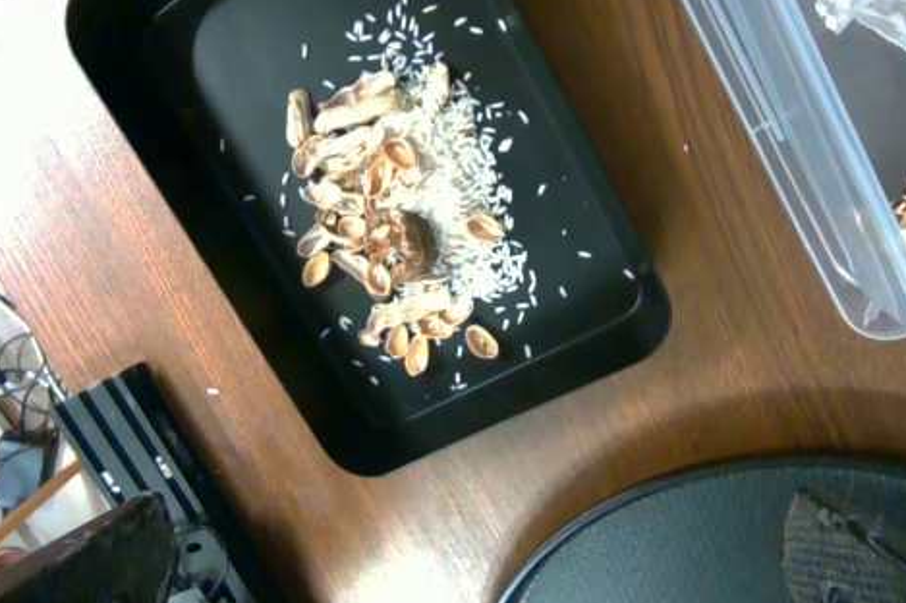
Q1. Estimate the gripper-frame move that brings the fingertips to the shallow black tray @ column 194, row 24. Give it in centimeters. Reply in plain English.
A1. Your fingertips get to the shallow black tray @ column 194, row 24 if you move the hand 14.6 cm left, 6.0 cm up and 27.1 cm forward.

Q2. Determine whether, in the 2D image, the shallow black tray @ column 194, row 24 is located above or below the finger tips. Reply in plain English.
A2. The shallow black tray @ column 194, row 24 appears above the finger tips in the 2D image.

